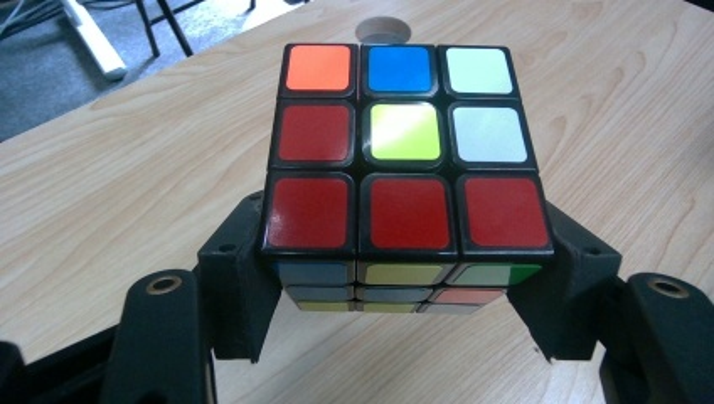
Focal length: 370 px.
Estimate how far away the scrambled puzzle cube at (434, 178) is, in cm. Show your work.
Real size ≈ 5.8 cm
Edge pixels: (268, 178), (538, 178)
Size in pixels = 538 − 268 = 270 px
Distance from the camera = focal length × real size ÷ size in pixels = 370 × 5.8 ÷ 270 = 7.9 cm
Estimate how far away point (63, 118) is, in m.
0.27
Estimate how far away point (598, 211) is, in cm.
22.4
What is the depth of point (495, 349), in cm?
18.2
